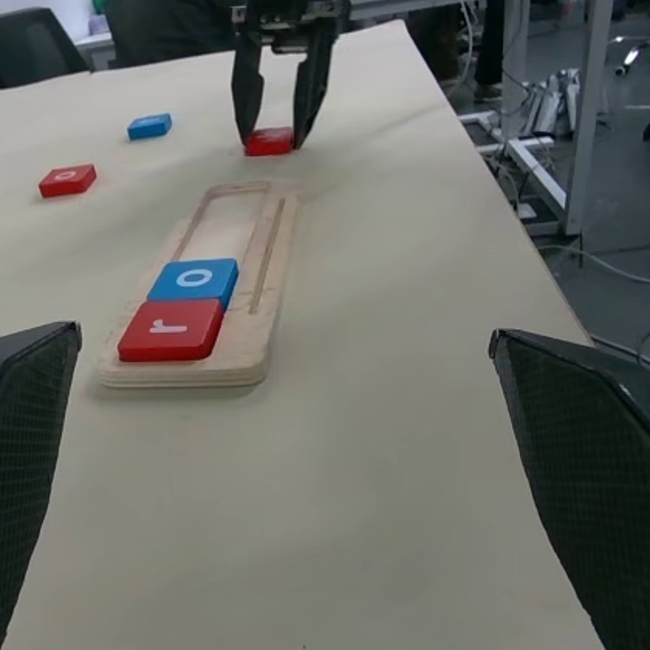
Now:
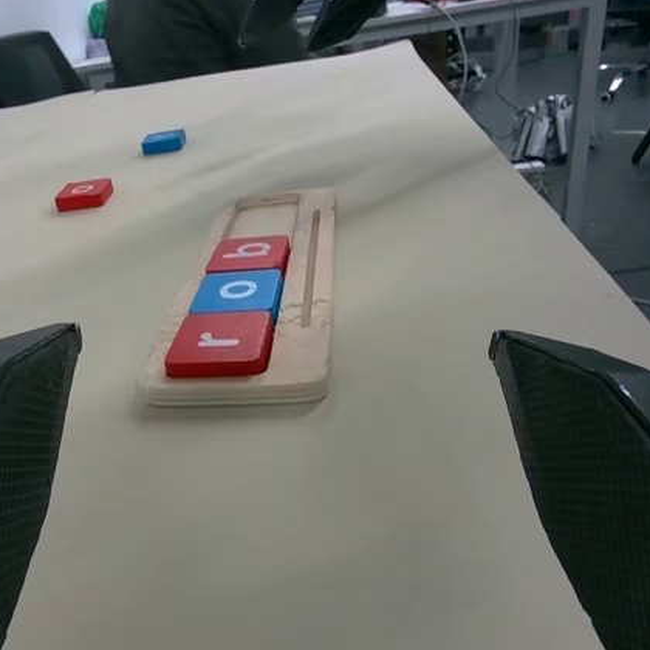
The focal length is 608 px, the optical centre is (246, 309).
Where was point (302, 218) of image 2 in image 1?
[267, 207]
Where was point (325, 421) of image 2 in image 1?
[259, 403]
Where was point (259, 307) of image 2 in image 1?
[210, 295]
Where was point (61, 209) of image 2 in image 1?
[44, 196]
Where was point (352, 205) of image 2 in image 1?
[315, 194]
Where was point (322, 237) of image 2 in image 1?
[282, 226]
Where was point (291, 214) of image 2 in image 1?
[258, 202]
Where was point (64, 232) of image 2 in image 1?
[45, 219]
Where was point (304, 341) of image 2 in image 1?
[248, 327]
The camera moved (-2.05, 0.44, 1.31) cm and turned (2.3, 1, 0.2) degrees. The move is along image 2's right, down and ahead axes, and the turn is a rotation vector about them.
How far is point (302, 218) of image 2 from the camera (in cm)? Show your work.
In image 1: (267, 207)
Lens distortion: small
With the camera's turn undone = (267, 207) rotated by (-2.3, -1, -0.2) degrees = (256, 232)
Parallax in x = 256 − 302 = -46 px
Pixels from centre = 256 − 246 = 10 px
Depth = (focal length × move right − pixels from centre × move ahead) ÷ parallax = (608 × (-2.05) − 10 × 1.31) ÷ (-46) = (-1246.4 − 13.1) ÷ (-46) = -1259.5 ÷ (-46) = 27.4 cm
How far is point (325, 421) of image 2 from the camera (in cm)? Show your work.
In image 1: (259, 403)
Lens distortion: small
With the camera's turn undone = (259, 403) rotated by (-2.3, -1, -0.2) degrees = (249, 428)
Parallax in x = 249 − 325 = -76 px
Pixels from centre = 249 − 246 = 3 px
Depth = (focal length × move right − pixels from centre × move ahead) ÷ parallax = (608 × (-2.05) − 3 × 1.31) ÷ (-76) = (-1246.4 − 3.93) ÷ (-76) = -1250.33 ÷ (-76) = 16.5 cm
